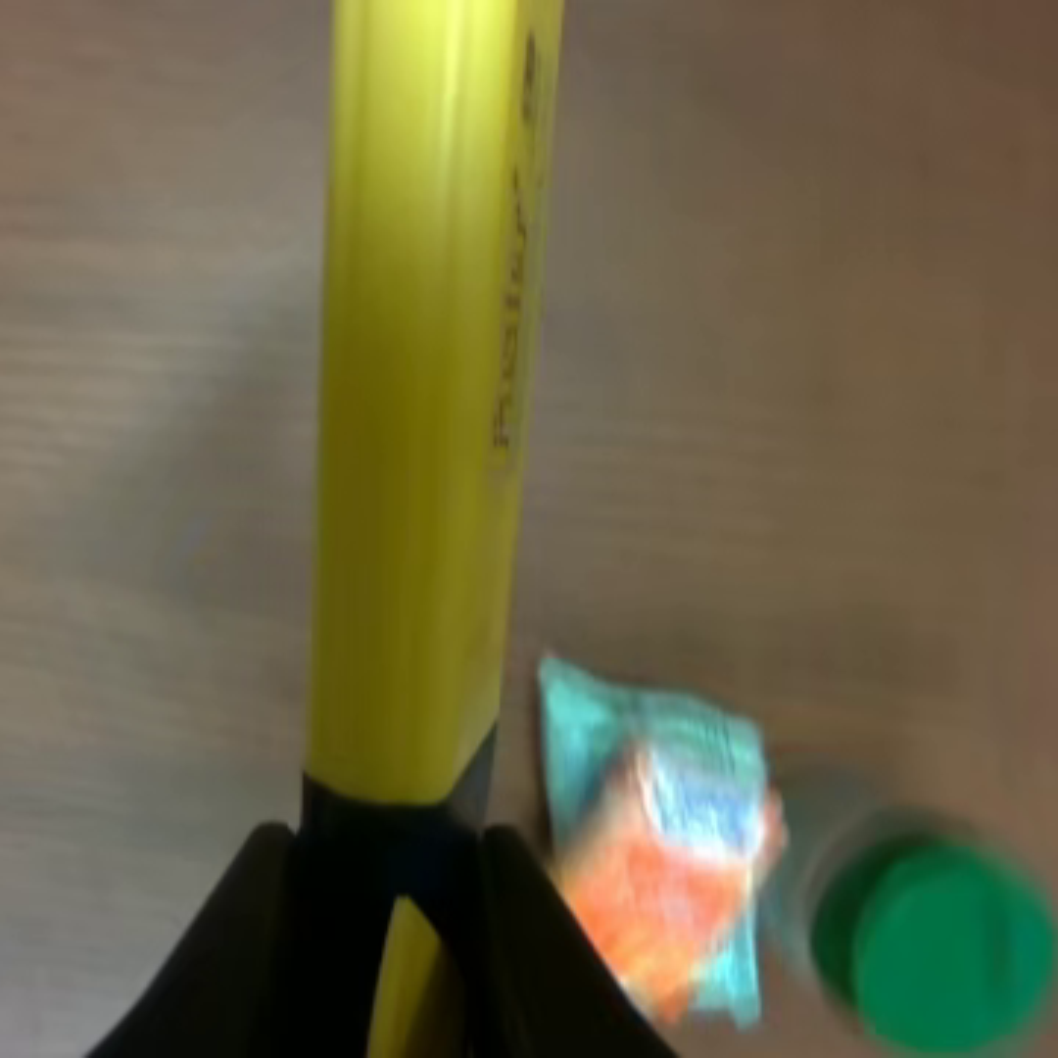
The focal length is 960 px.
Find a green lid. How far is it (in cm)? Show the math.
Location: (938, 936)
Edges: (815, 944), (1056, 944)
Size in the image = 1056 - 815 = 241 px
Physical size ≈ 6.7 cm
Distance = focal length × physical size / size in the image = 960 × 6.7 / 241 = 26.7 cm
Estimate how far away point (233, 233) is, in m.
0.309
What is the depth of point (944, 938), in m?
0.267
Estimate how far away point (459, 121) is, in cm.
6.5
